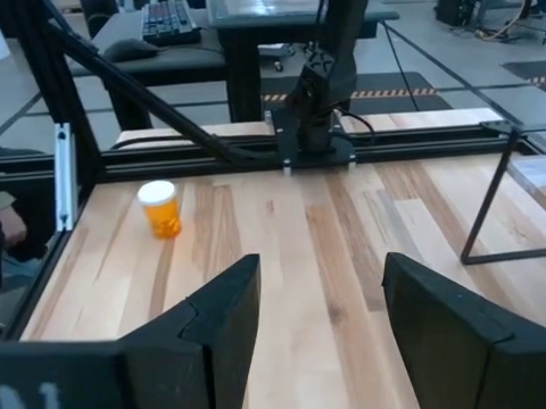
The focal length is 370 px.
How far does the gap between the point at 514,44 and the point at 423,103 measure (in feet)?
6.818

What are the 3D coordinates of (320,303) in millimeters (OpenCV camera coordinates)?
(53, 110, 403)

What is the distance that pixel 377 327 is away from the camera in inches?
14.76

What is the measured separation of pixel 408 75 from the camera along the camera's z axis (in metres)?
3.262

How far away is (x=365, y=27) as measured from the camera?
932mm

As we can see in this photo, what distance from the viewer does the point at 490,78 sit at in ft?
10.350

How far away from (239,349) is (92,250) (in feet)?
1.521

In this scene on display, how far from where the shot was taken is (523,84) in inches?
118.73

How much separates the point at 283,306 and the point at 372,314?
0.096 metres

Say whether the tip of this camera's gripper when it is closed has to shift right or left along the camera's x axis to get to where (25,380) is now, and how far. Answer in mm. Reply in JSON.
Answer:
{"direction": "left", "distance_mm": 40}

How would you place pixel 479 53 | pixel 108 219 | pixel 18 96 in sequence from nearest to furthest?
pixel 108 219
pixel 18 96
pixel 479 53

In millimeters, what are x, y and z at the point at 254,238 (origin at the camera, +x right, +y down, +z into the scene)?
(-24, 44, 489)

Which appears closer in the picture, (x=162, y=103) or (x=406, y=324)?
(x=406, y=324)

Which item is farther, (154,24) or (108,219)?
(154,24)

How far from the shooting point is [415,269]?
90 millimetres

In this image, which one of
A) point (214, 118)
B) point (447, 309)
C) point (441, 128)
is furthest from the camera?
point (214, 118)

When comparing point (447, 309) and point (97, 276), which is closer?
point (447, 309)

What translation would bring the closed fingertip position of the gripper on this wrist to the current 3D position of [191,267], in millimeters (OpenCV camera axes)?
(-114, 58, 344)

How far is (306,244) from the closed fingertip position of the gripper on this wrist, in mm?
369

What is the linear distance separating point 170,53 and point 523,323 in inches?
38.68

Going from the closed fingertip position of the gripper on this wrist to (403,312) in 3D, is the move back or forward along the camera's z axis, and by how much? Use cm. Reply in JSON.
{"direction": "back", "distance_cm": 2.0}

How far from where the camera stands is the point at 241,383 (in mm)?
83

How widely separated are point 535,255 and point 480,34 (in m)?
4.668

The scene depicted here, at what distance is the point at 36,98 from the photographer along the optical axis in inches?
123.33

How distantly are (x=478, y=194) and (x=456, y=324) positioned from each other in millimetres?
550

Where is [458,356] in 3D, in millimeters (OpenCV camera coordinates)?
(34, 28, 65)

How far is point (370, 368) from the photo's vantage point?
342 millimetres
